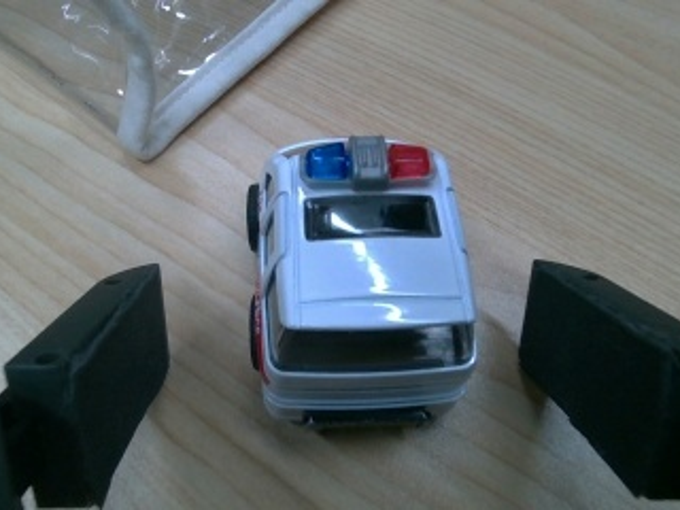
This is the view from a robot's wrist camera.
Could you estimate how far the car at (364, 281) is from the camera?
7.8 centimetres
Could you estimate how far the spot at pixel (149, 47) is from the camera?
10.5 centimetres
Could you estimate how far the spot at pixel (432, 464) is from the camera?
9.4 centimetres
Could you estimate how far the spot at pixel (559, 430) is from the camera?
9.9 centimetres
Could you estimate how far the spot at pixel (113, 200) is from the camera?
11.8 centimetres
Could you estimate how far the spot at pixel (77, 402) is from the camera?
5.4 centimetres
